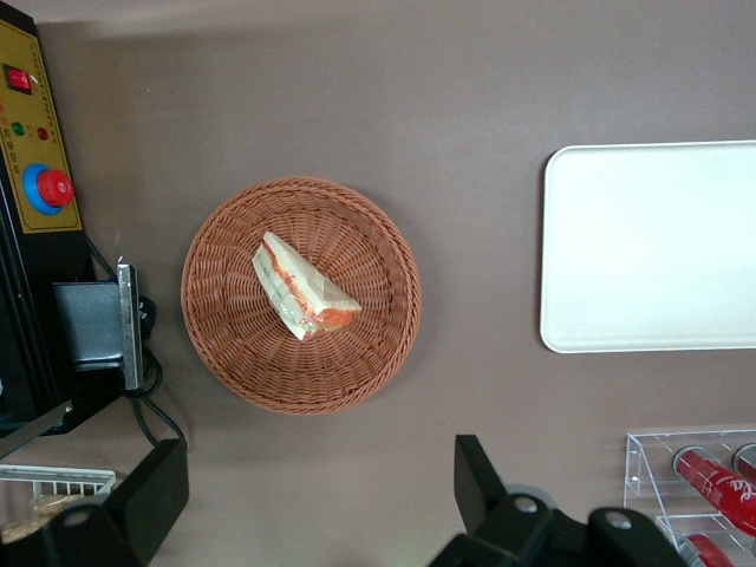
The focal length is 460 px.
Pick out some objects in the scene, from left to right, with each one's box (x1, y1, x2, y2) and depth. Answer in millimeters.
1. white plastic basket: [0, 465, 116, 501], 662 mm
2. black control box: [0, 2, 120, 436], 518 mm
3. wicker basket: [182, 177, 422, 413], 606 mm
4. wrapped sandwich: [253, 232, 361, 340], 487 mm
5. white tray: [541, 141, 756, 352], 590 mm
6. clear plastic bin: [624, 429, 756, 567], 655 mm

